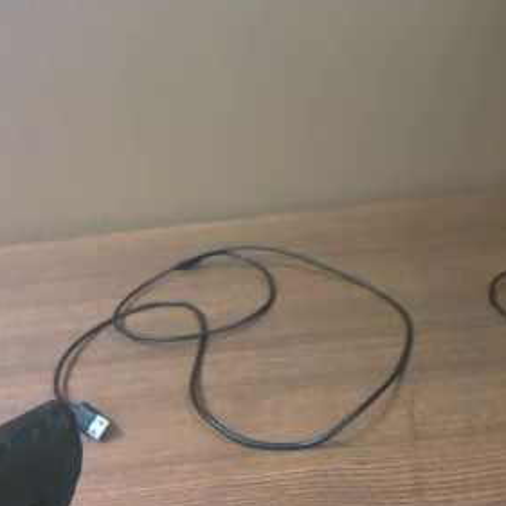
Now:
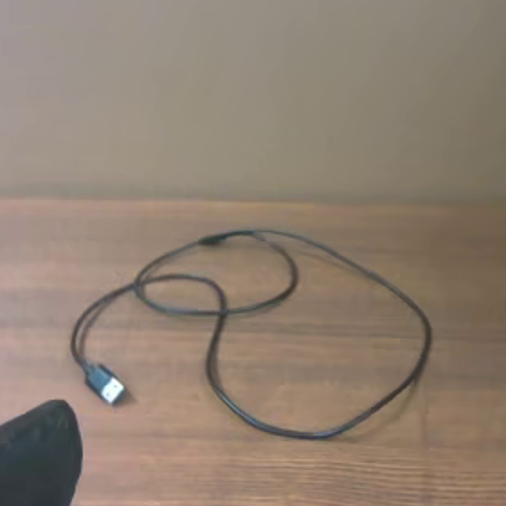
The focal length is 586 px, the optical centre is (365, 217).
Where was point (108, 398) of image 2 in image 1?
[95, 435]
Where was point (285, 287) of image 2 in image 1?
[264, 301]
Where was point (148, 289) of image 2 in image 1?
[128, 321]
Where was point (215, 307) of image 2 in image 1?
[196, 330]
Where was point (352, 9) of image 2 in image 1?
[297, 17]
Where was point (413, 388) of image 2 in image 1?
[397, 384]
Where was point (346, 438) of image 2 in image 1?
[335, 443]
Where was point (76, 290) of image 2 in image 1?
[56, 332]
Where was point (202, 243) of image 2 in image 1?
[178, 269]
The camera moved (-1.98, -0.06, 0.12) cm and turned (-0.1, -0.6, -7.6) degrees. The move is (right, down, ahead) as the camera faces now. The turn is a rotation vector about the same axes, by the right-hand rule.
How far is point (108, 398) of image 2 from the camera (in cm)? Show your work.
In image 1: (95, 435)
Lens distortion: small
Corrected for the turn = (95, 435) rotated by (0.1, 0.6, 7.6) degrees = (76, 396)
Disparity in x = 76 - 108 = -32 px
Pixels from centre = 76 - 365 = -289 px
Depth = (focal length × move right - pixels from centre × move ahead) / disparity = (586 × (-1.98) - (-289) × 0.12) / (-32) = (-1160.28 - (-34.68)) / (-32) = -1125.6 / (-32) = 35.2 cm
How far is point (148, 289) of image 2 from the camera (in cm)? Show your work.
In image 1: (128, 321)
Lens distortion: small
Corrected for the turn = (128, 321) rotated by (0.1, 0.6, 7.6) degrees = (124, 288)
Disparity in x = 124 - 148 = -24 px
Pixels from centre = 124 - 365 = -241 px
Depth = (focal length × move right - pixels from centre × move ahead) / disparity = (586 × (-1.98) - (-241) × 0.12) / (-24) = (-1160.28 - (-28.92)) / (-24) = -1131.36 / (-24) = 47.1 cm
